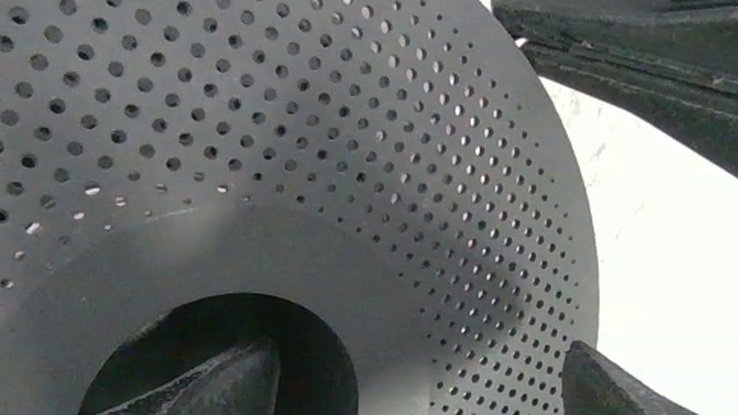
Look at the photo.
Measured only along the gripper's pointing direction, how far away from the fingertips is the black round two-flanged plastic spool in cm?
Answer:
0.8 centimetres
In this picture, the black round two-flanged plastic spool is left of the gripper or right?
A: left B: right
Answer:
A
